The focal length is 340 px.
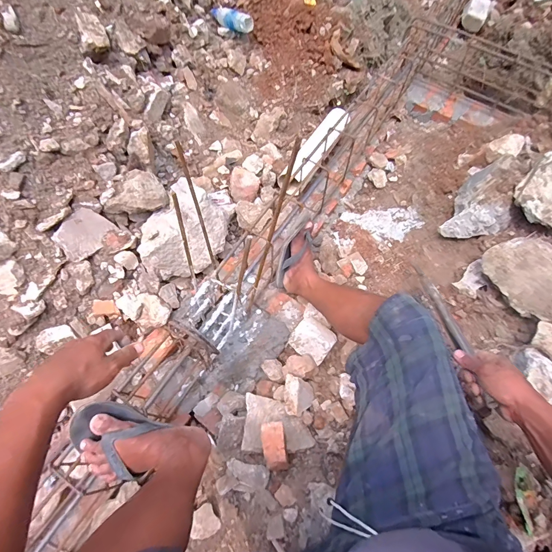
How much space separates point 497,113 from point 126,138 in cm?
137.5

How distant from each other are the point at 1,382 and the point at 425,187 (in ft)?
4.095

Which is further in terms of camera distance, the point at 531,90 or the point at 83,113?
the point at 531,90

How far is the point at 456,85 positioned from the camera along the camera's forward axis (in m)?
1.390

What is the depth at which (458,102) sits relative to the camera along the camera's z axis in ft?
4.534

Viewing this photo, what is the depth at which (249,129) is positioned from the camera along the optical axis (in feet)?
3.877

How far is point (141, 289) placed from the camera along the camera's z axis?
92.8cm

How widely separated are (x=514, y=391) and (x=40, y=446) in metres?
0.604

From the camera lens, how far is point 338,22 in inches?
48.70

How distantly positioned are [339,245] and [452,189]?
0.362m

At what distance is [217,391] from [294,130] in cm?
93.5

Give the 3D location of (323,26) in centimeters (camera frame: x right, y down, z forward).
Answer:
(17.6, -93.1, 126.2)

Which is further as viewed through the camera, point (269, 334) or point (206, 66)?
point (206, 66)

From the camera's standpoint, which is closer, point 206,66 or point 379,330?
point 379,330

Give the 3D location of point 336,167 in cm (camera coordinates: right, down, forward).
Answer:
(20.3, -36.3, 113.2)

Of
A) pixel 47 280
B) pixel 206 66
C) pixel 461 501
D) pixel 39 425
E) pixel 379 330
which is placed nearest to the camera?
pixel 39 425

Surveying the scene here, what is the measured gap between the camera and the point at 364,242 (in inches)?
41.50

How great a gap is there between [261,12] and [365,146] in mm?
620

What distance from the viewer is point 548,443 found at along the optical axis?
450 mm

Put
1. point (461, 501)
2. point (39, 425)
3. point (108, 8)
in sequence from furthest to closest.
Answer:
point (108, 8) → point (461, 501) → point (39, 425)

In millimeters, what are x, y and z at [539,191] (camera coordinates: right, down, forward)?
(599, -191, 768)

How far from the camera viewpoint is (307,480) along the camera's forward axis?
2.293 ft

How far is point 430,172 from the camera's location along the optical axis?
3.619 ft
